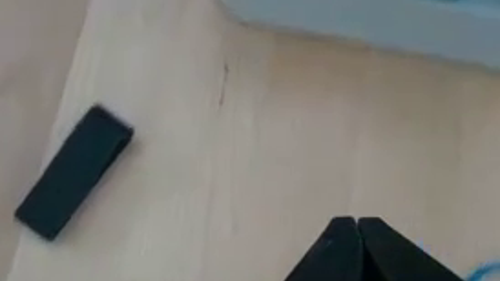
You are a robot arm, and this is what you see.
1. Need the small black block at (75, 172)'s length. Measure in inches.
2.3
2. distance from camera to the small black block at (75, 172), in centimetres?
25.1
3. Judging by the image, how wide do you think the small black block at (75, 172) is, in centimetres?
2.2
